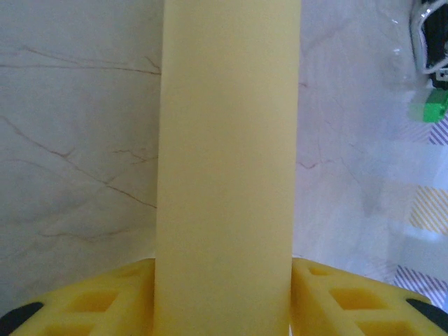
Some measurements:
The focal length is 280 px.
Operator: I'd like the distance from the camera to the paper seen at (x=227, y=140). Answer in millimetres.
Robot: Roughly 69 mm
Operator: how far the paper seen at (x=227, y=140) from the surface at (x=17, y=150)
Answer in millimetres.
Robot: Roughly 52 mm
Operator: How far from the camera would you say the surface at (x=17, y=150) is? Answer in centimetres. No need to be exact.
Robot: Roughly 7 cm
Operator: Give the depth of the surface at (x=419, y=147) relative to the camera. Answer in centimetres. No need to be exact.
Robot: Roughly 46 cm
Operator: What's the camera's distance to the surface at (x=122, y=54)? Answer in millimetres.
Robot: Roughly 81 mm
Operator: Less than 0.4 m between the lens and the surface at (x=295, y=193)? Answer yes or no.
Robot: Yes
